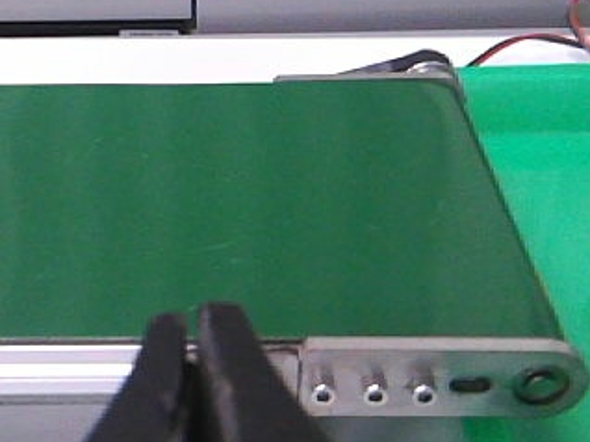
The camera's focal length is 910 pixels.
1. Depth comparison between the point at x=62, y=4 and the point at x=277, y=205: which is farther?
the point at x=62, y=4
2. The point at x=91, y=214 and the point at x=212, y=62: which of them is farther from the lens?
the point at x=212, y=62
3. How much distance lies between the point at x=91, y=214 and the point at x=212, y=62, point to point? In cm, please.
24.9 cm
